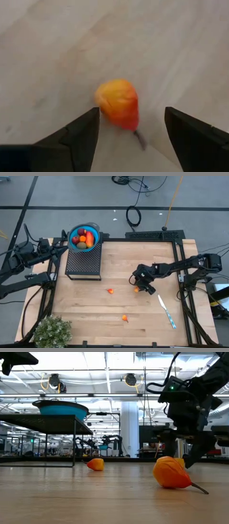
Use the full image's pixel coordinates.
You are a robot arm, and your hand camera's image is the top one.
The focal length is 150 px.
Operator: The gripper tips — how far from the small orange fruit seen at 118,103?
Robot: 1.3 cm, roughly.
